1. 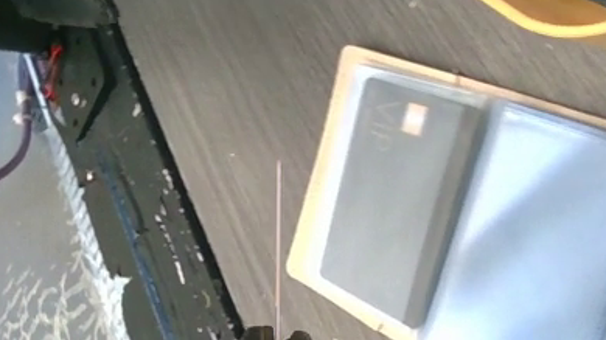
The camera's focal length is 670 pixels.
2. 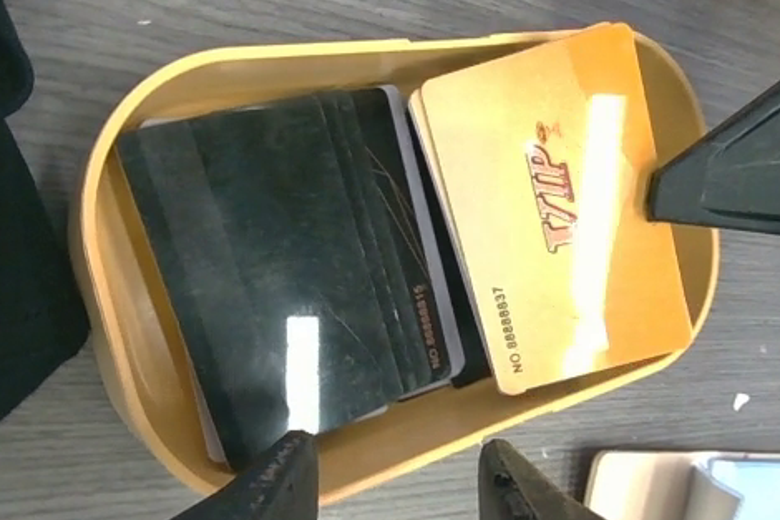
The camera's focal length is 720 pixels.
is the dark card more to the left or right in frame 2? Left.
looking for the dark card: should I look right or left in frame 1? Right.
